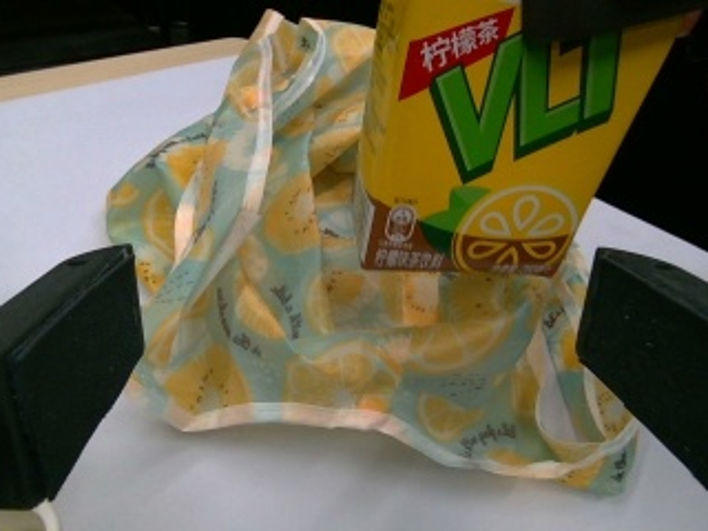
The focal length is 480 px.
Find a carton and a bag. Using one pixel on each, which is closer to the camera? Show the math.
Carton: at (501, 113), depth ≈ 12.1 cm
Bag: at (299, 339), depth ≈ 17.9 cm
Compare the depths: 12.1 < 17.9
Closer to the camera: carton
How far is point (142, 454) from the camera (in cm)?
18.4
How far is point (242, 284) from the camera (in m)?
0.19
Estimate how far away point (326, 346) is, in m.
0.17
